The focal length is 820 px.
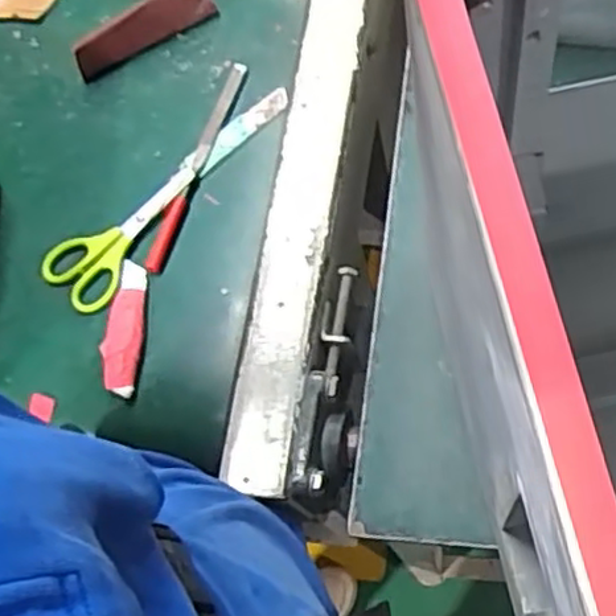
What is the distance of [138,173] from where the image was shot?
2.237ft

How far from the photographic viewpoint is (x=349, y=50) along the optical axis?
2.214ft

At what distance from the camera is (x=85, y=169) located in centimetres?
69.2

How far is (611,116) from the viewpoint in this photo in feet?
1.467

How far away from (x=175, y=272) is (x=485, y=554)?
2.227 ft

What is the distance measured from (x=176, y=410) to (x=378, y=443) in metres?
0.149

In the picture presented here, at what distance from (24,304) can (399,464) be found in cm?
29.7

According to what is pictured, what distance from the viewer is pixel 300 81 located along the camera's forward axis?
2.231 ft

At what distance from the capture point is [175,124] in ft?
2.267

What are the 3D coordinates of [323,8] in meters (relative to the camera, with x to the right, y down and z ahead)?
(0.019, -0.236, 0.704)

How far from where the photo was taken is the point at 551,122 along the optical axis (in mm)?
444

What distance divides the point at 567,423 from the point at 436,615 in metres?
1.057

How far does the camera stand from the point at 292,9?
714mm

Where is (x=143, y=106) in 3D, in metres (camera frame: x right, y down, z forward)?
(-0.121, -0.152, 0.702)

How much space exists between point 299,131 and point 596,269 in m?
0.253

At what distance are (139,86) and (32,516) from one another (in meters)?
0.508

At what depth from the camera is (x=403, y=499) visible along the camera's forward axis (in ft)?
1.810

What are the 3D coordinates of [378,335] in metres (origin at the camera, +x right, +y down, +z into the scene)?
(0.054, 0.022, 0.605)
